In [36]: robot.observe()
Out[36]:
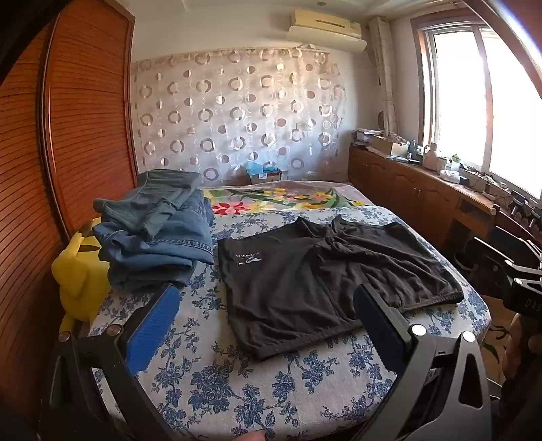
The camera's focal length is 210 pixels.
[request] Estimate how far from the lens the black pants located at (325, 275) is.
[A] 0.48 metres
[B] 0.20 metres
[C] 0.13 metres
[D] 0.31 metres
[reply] D
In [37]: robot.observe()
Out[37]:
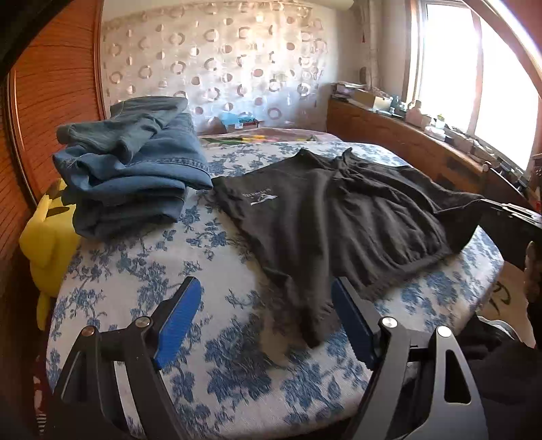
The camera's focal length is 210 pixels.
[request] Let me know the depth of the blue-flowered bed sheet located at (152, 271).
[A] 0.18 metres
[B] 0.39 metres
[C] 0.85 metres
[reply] A
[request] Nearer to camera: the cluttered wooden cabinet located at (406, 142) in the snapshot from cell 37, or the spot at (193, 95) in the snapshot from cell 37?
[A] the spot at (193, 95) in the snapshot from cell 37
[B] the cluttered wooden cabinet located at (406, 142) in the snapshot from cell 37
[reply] B
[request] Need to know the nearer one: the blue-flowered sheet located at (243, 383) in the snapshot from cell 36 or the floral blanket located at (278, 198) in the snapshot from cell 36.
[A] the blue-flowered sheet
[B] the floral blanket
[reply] A
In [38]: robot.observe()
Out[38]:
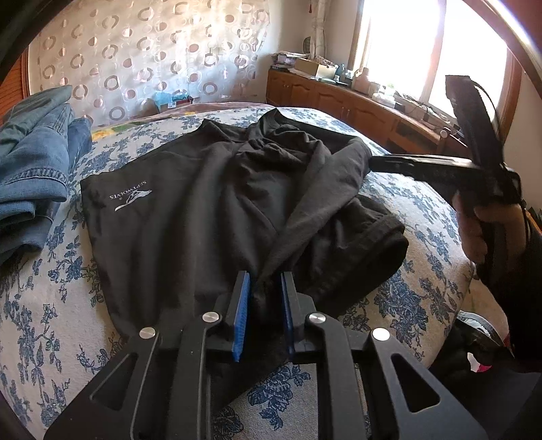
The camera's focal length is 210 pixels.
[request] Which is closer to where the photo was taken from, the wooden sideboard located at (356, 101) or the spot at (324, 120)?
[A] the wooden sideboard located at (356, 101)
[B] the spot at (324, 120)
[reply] B
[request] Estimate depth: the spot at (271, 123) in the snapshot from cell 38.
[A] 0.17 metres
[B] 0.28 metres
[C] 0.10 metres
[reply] B
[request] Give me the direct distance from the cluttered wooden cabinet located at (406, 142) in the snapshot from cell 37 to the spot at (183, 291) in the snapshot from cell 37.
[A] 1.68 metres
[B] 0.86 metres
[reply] A
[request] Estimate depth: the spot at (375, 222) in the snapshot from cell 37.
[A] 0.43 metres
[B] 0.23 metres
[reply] B
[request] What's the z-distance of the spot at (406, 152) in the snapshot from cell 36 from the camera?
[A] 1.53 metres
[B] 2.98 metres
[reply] A
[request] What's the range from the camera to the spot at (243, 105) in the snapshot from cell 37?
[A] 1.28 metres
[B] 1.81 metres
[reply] B
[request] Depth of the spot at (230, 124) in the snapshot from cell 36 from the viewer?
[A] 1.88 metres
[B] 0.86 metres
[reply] A
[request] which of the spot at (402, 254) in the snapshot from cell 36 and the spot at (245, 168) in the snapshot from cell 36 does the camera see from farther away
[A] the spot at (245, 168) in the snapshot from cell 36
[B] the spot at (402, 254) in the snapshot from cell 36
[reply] A
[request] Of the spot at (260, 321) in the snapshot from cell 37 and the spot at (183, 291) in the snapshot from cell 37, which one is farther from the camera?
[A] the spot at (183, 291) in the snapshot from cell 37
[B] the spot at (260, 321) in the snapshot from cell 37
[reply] B
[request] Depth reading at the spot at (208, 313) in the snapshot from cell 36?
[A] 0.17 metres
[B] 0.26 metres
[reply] B
